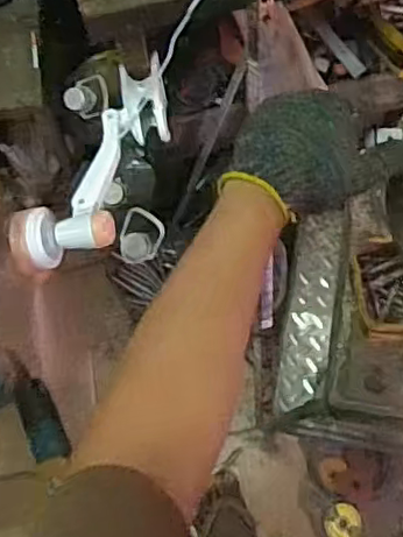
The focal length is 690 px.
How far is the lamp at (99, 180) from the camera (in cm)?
98.7
